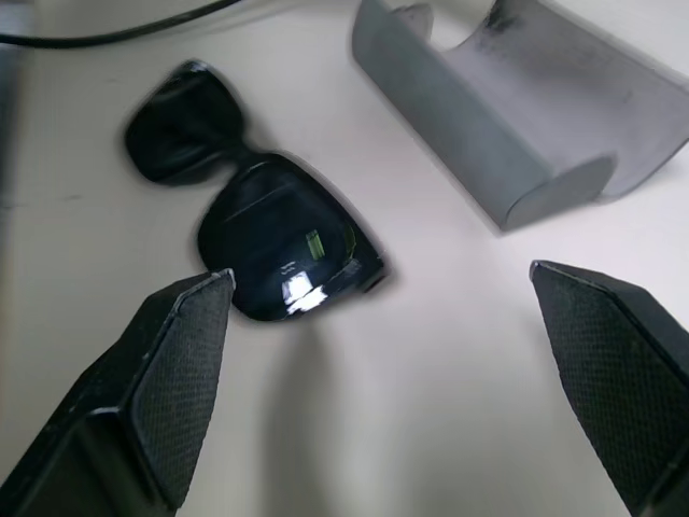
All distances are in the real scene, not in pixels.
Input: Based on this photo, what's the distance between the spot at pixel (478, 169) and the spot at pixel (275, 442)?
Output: 13.1 cm
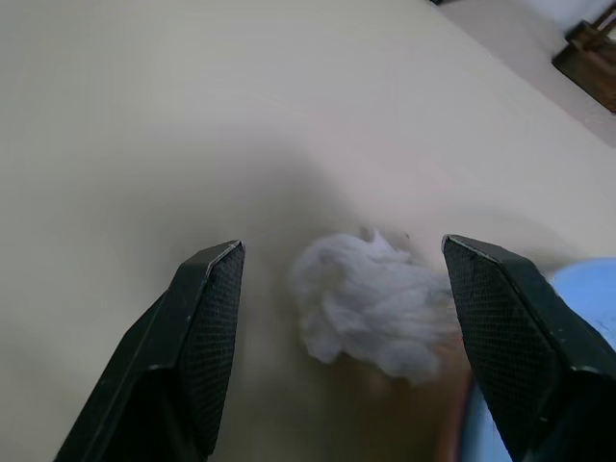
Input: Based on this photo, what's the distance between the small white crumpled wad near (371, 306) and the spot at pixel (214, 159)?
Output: 7.0 cm
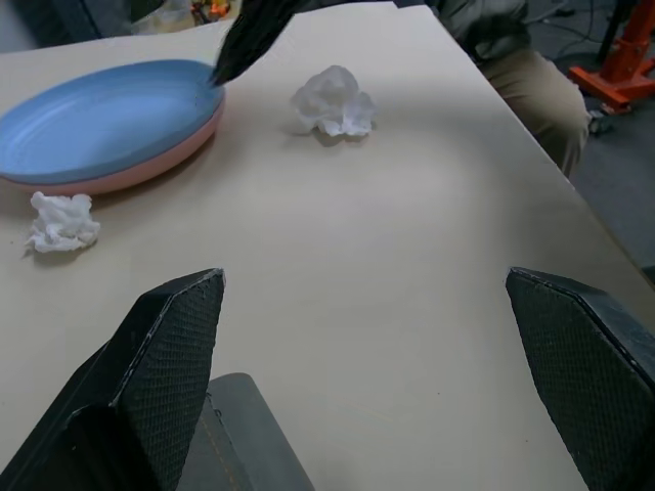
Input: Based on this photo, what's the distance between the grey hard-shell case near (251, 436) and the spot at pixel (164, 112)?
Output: 31.7 cm
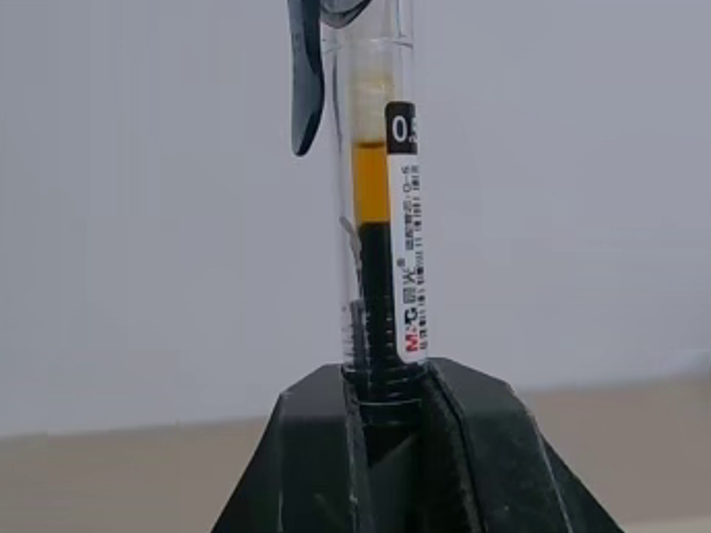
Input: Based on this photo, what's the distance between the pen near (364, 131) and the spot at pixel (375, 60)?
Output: 0.8 cm
